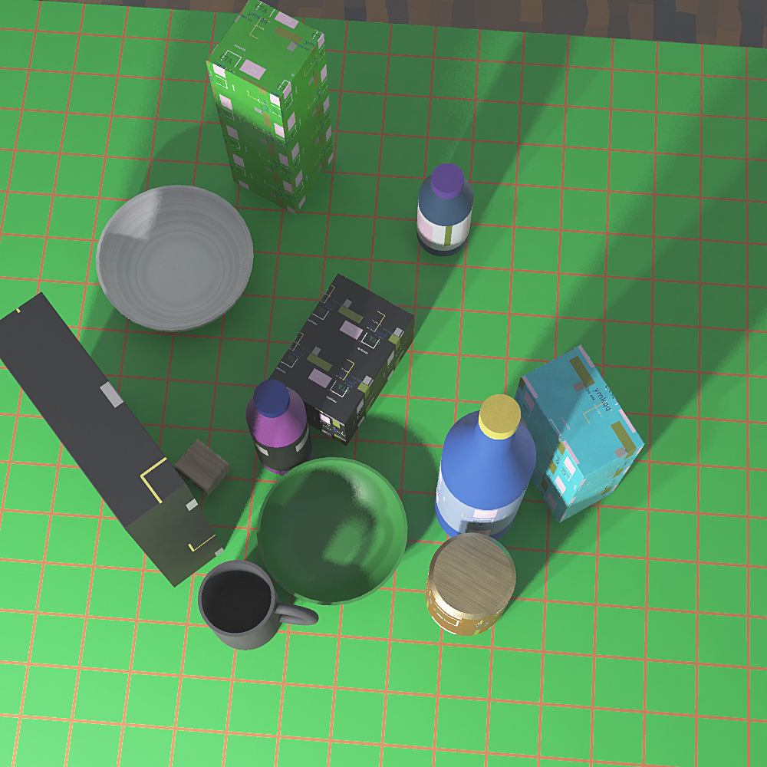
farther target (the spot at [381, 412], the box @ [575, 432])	The spot at [381, 412]
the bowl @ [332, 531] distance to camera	1.31m
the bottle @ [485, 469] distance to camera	1.10m
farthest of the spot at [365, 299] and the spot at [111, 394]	The spot at [365, 299]
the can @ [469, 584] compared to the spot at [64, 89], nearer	The can @ [469, 584]
